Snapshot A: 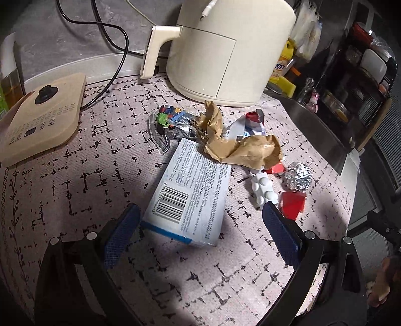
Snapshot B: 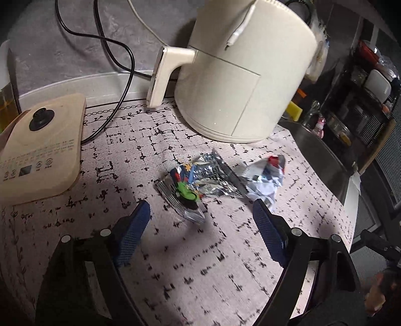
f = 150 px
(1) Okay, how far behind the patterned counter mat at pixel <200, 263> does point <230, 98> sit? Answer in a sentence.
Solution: That's about 2.8 in.
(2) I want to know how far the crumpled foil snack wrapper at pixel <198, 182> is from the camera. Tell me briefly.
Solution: Close to 6.7 in.
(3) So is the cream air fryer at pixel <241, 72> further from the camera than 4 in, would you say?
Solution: yes
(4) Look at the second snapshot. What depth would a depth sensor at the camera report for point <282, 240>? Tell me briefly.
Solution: Estimated at 2.6 in.
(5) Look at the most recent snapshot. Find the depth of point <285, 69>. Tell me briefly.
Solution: 6.7 in.
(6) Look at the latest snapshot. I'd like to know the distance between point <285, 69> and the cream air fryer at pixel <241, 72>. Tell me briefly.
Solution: Best guess: 2.9 in.
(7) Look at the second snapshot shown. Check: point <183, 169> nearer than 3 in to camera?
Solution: no
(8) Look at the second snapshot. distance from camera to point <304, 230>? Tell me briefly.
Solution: Depth: 7.4 in.
